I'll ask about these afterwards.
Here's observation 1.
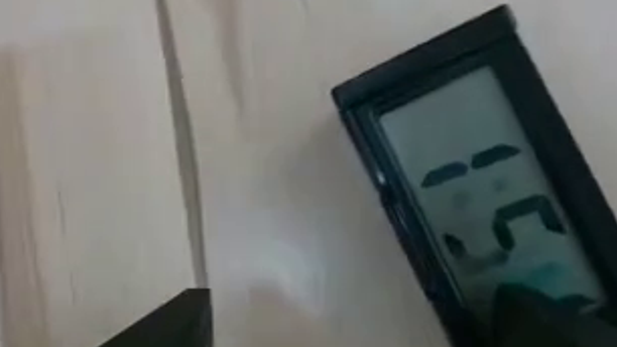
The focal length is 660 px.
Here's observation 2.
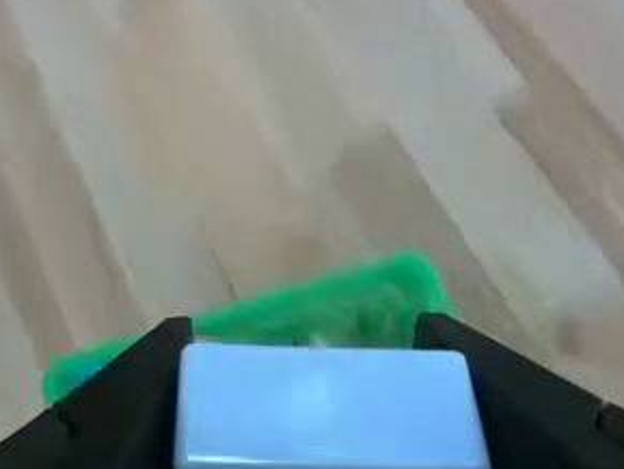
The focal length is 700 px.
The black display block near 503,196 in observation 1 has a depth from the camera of 111 millimetres.
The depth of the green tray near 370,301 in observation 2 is 229 millimetres.
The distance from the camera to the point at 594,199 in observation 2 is 236 millimetres.
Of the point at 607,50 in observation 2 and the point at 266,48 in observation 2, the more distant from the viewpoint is the point at 266,48 in observation 2.
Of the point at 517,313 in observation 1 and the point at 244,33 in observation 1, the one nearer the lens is the point at 517,313 in observation 1.
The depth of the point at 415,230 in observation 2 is 263 millimetres.
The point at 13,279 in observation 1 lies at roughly 140 millimetres from the camera.
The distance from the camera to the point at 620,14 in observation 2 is 235 millimetres.
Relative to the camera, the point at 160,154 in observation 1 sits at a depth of 139 millimetres.
